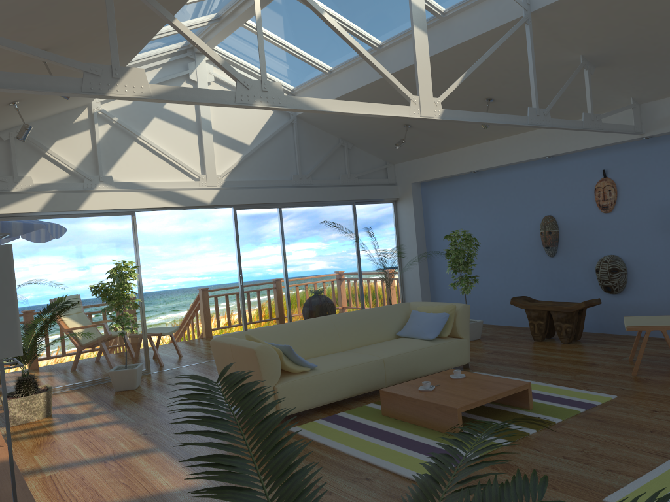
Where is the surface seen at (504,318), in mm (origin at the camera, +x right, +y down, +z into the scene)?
(2368, 948, 8125)

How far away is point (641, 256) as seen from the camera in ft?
21.4

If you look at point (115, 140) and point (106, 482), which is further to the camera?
point (115, 140)

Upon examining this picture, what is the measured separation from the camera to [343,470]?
351 centimetres

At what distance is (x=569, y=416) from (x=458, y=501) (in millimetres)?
3343

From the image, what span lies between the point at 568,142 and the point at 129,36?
499cm

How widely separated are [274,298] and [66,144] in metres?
3.24

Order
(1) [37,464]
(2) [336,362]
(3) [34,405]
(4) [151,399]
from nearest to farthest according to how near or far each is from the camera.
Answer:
(1) [37,464]
(2) [336,362]
(3) [34,405]
(4) [151,399]

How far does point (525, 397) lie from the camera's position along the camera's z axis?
4.30 meters

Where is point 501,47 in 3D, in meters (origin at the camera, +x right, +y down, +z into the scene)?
(1.64, -2.01, 5.73)

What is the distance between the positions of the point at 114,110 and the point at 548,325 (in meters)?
5.74

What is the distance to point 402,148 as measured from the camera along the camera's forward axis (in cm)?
871

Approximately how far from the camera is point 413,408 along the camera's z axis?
419 cm

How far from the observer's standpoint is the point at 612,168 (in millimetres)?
6699

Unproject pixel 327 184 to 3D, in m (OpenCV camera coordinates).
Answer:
(-0.11, -1.00, 8.62)

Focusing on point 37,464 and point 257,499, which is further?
point 37,464

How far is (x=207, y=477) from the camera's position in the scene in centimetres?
124

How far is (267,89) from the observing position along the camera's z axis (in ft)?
11.6

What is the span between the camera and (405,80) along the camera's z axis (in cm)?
673

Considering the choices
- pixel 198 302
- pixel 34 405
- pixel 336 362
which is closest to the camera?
pixel 336 362

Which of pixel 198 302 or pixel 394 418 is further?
pixel 198 302

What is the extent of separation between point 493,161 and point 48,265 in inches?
223

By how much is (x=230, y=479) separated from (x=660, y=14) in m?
5.23
